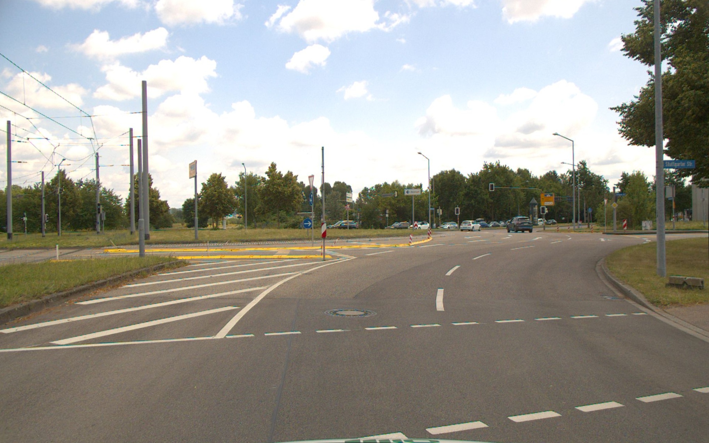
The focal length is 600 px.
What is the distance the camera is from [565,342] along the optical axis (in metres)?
7.50

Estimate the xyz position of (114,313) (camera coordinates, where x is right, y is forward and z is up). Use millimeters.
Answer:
(-3782, 9164, -1406)

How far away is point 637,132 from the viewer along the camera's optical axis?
65.0 feet

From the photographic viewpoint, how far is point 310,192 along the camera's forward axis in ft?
89.8

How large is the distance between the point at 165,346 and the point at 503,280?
9.66 meters

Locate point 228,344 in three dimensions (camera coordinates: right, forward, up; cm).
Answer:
(-157, 712, -144)

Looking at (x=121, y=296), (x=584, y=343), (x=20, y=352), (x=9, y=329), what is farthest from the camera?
(x=121, y=296)

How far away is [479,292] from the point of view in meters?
12.4

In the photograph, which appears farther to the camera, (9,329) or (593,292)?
(593,292)

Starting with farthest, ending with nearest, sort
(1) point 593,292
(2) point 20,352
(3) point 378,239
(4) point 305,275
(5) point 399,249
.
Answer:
(3) point 378,239
(5) point 399,249
(4) point 305,275
(1) point 593,292
(2) point 20,352

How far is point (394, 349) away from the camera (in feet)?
22.7

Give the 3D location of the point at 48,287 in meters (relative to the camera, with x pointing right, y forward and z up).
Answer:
(-5.59, 10.67, -1.19)

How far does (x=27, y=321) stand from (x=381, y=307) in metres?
5.36

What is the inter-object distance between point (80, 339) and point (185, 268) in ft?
32.4

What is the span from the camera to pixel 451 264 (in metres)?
19.0

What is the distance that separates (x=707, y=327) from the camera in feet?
28.5

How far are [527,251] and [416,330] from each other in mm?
18633

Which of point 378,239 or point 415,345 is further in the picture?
point 378,239

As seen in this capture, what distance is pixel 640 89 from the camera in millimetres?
20999

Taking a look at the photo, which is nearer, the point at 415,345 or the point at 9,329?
the point at 415,345

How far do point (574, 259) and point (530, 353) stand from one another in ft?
50.7

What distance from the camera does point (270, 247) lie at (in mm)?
26127

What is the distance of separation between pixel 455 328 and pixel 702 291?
21.2 feet
